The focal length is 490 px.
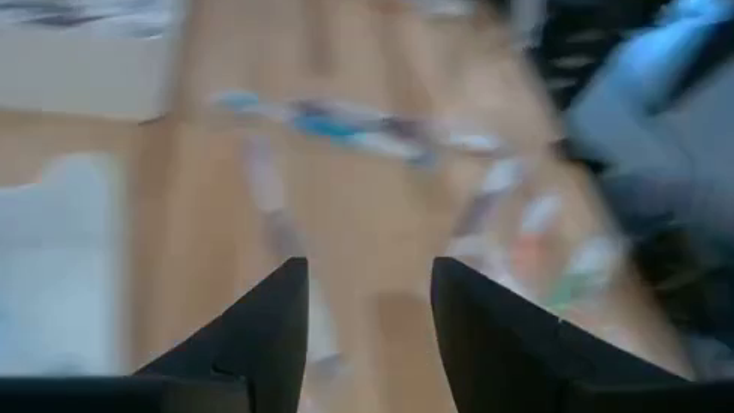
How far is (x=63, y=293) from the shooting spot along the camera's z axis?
0.873ft

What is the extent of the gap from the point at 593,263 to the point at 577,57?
1.475 ft

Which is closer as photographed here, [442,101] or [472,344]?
[472,344]

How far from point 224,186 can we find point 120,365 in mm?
140

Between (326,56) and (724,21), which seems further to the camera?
(326,56)

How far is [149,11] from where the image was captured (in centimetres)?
34.5

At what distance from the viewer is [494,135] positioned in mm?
473

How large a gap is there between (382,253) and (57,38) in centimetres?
25.5

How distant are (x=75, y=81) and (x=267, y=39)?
0.198 meters

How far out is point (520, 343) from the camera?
0.230 ft

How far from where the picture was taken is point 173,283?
0.292m

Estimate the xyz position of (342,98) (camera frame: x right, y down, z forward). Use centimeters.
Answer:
(-2.3, -9.9, 44.4)

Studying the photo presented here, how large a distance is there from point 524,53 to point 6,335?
0.568m

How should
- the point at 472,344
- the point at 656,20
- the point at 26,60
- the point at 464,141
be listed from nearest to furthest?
1. the point at 472,344
2. the point at 26,60
3. the point at 656,20
4. the point at 464,141

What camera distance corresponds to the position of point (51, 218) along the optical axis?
0.848 ft

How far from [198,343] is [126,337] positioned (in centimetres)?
23.6

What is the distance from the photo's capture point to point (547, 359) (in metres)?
0.065

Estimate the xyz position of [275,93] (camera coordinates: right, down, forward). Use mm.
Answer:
(-81, -100, 423)

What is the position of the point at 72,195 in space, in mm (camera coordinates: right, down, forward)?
(-158, -6, 249)

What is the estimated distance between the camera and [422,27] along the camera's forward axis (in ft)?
1.839

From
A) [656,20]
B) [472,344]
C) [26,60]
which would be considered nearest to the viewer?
[472,344]

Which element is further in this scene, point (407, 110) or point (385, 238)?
point (407, 110)

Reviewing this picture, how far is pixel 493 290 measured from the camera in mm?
89
